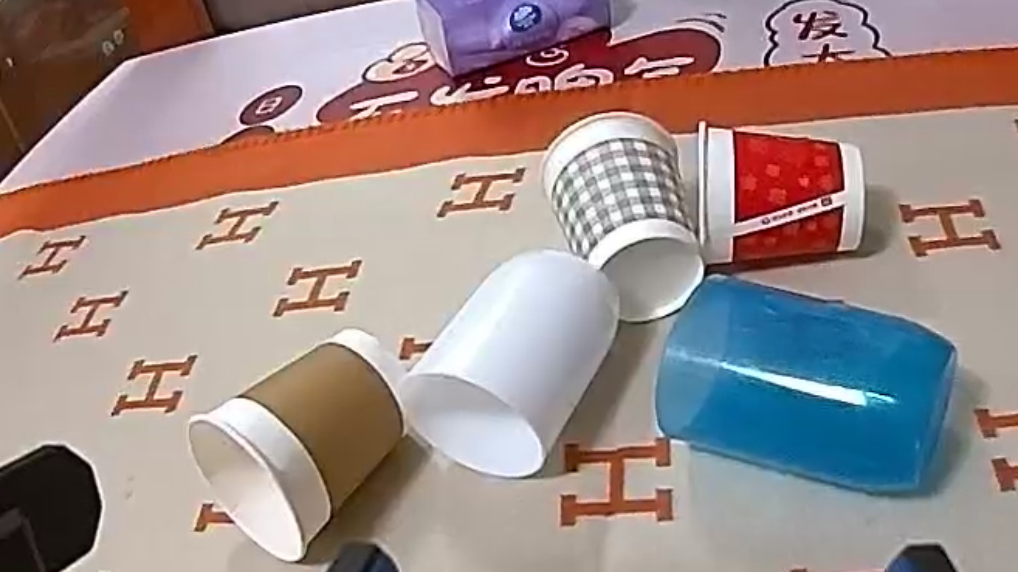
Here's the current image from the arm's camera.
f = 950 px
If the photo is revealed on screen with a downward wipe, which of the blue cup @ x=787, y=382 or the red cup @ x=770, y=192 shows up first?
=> The red cup
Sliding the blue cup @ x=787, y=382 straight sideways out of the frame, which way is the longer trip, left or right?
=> Left
